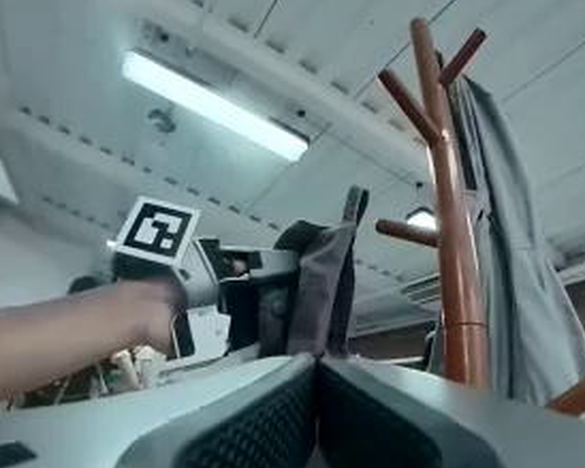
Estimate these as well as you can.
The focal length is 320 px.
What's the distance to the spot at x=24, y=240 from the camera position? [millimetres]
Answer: 4563 millimetres
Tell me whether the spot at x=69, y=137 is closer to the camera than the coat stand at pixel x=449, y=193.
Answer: No
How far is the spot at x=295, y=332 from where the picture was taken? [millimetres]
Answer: 284 millimetres
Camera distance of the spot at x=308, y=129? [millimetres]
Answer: 2208 millimetres
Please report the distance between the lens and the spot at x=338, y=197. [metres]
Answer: 2.880 metres
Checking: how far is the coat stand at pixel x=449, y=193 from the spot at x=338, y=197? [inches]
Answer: 103.8 inches
